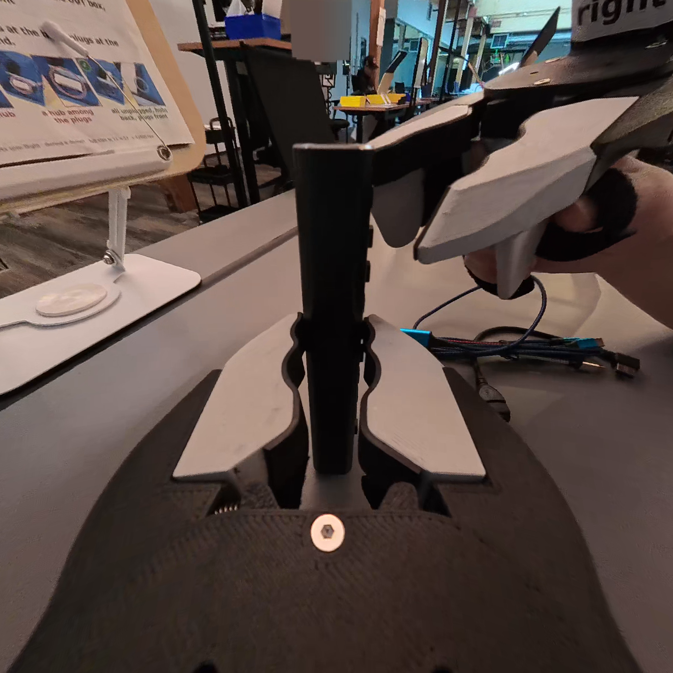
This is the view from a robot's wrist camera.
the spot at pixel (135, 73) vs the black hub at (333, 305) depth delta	13.8cm
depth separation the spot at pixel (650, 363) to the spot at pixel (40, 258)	175.9cm
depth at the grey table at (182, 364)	24.7cm
